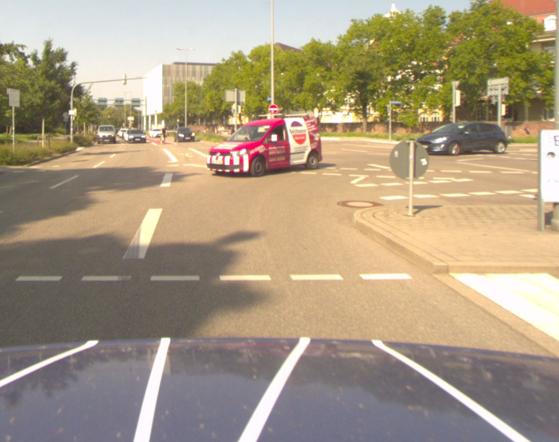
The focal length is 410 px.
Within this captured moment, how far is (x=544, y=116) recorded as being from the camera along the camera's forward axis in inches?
2824

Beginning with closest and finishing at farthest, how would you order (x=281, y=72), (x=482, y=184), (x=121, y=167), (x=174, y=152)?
(x=482, y=184) < (x=121, y=167) < (x=174, y=152) < (x=281, y=72)

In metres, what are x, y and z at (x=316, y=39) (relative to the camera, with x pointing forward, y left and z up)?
(68.23, -6.30, 29.82)

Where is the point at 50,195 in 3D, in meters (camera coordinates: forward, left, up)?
(9.51, 5.75, 0.50)

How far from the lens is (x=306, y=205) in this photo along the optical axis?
29.6ft

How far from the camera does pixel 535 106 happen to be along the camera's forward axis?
234ft

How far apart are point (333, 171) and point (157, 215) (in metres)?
8.53

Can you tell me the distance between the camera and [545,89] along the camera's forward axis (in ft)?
199

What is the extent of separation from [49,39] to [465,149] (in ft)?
70.6

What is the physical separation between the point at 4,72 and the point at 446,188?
2954 centimetres

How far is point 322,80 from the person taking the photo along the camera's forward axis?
222ft

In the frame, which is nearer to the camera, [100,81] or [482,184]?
[482,184]

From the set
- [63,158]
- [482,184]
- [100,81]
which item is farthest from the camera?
[100,81]

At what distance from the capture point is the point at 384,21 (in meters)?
61.1

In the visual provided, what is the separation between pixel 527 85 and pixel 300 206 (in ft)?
201

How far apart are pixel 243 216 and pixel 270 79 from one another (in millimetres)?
69197

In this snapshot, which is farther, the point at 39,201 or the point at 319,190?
the point at 319,190

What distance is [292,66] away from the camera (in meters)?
72.1

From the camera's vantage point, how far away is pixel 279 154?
13040mm

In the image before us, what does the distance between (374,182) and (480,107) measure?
5927cm

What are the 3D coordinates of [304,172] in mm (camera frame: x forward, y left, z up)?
(14578, -758, 1620)

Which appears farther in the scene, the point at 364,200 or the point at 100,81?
the point at 100,81

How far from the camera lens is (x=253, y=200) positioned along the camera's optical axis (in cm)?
941
